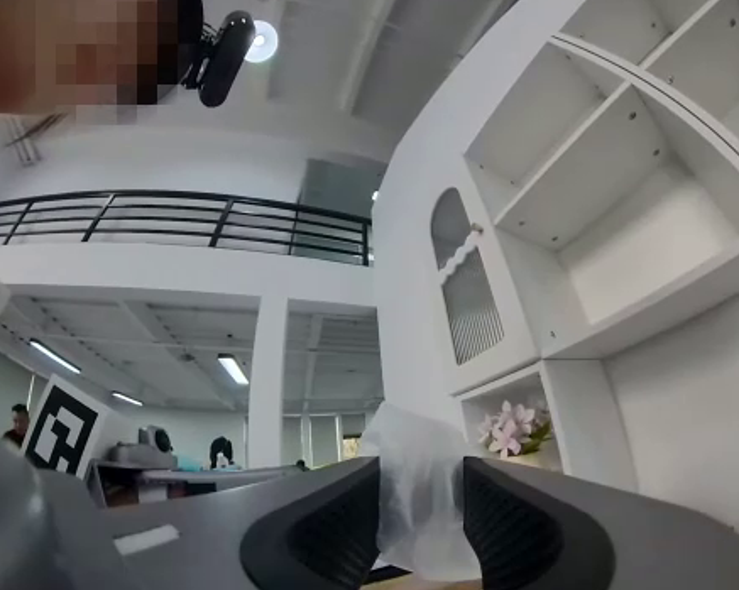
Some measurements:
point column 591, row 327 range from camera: 276 millimetres
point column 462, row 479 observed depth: 88 millimetres
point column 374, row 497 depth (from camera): 90 millimetres
